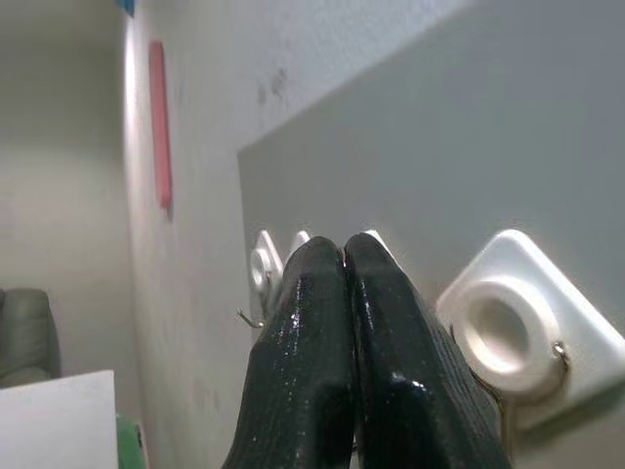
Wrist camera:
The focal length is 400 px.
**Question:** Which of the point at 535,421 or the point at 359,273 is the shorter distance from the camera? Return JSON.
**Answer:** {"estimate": "point at 359,273"}

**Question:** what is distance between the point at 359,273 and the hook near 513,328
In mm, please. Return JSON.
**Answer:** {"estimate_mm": 55}

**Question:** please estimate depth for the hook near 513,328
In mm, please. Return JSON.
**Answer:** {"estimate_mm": 105}

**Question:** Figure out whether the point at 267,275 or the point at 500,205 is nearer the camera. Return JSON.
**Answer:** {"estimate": "point at 500,205"}

